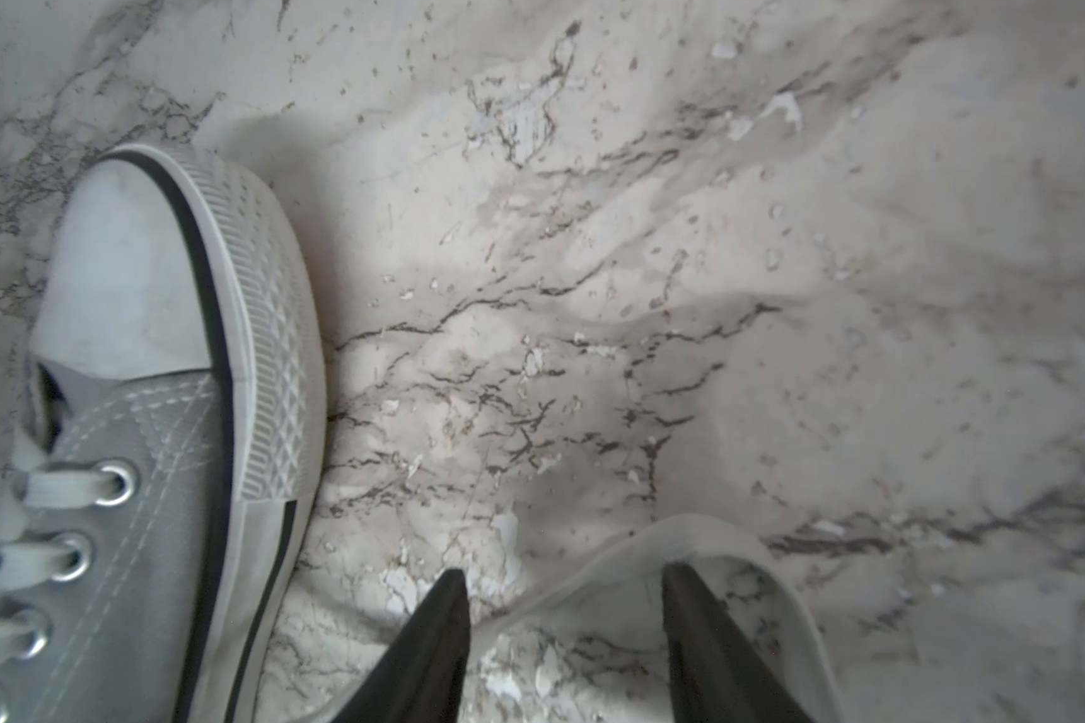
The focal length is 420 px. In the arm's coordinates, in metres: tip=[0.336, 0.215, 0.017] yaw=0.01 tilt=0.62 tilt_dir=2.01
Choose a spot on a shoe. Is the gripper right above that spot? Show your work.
Shoe: pixel (144, 439)
Where the gripper would land: (570, 576)
Gap right in the picture ≈ -0.089 m
Gap up in the picture ≈ 0.032 m
Picture right, in the arm's axes = (cos(yaw), sin(yaw)) = (cos(0.01), sin(0.01)) = (1.000, 0.010)
Picture up, in the arm's axes = (-sin(yaw), cos(yaw)) = (-0.010, 1.000)
Move = gap right × picture right + gap up × picture up = -0.089 × (1.000, 0.010) + 0.032 × (-0.010, 1.000) = (-0.089, 0.031) m
Goal = tip + move = (0.336, 0.215) + (-0.089, 0.031) = (0.247, 0.246) m
Length of the move = √((-0.089)² + 0.031²) = 0.094 m
Lined up (within 0.02 m)? 0.094 ≥ 0.02, so no
